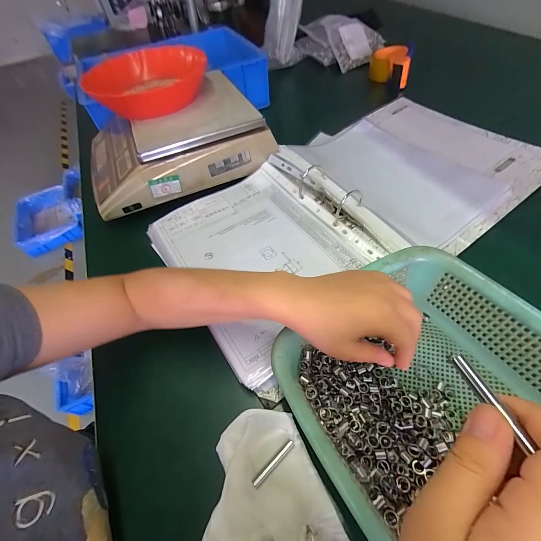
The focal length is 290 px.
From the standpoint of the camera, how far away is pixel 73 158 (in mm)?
1804

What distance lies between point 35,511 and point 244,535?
0.157 meters

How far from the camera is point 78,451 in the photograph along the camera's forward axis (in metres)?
0.224

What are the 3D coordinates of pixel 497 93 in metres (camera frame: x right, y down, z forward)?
(0.827, -0.645, 1.054)

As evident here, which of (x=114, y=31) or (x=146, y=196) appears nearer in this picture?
(x=146, y=196)

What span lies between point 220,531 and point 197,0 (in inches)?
58.26

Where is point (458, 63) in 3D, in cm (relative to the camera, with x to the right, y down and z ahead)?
(64.8, -71.4, 99.7)

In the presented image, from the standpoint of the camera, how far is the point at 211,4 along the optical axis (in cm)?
109.6

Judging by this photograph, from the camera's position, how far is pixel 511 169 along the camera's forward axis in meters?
0.483

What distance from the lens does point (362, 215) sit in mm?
429

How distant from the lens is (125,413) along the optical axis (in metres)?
0.331

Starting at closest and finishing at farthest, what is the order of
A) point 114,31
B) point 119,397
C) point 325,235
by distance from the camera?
point 119,397, point 325,235, point 114,31

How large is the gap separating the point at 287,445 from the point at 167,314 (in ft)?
0.566

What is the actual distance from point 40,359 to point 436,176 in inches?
23.37

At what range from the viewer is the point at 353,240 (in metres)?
0.403

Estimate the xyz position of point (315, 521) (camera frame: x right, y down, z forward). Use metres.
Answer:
(0.038, 0.212, 0.243)

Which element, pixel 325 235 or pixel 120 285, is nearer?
pixel 120 285

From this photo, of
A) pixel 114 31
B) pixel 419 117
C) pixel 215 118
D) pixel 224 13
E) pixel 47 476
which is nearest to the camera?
pixel 47 476

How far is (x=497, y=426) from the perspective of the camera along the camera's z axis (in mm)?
129

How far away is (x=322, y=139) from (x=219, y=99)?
217 millimetres

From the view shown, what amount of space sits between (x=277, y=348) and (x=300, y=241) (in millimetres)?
194

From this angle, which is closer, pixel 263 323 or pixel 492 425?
pixel 492 425
